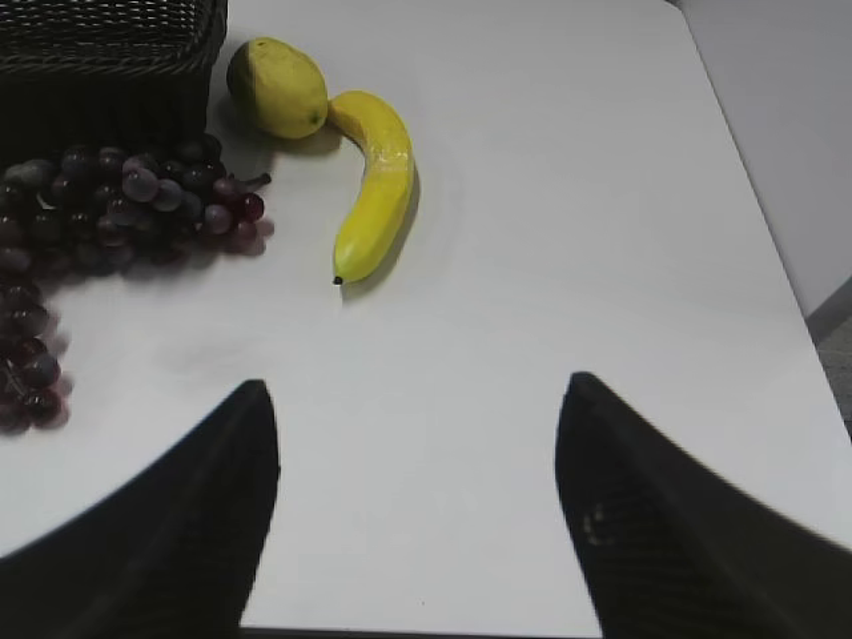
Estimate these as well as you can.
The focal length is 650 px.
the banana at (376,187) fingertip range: 33 cm
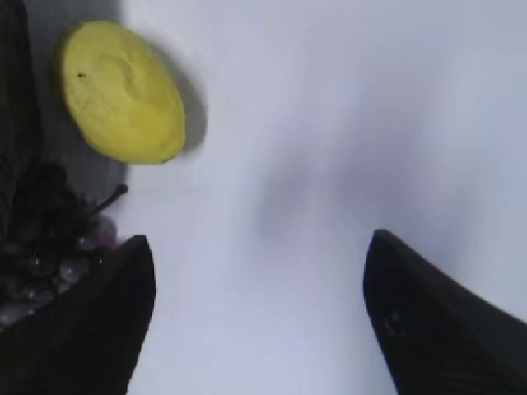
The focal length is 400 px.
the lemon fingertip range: 12 cm
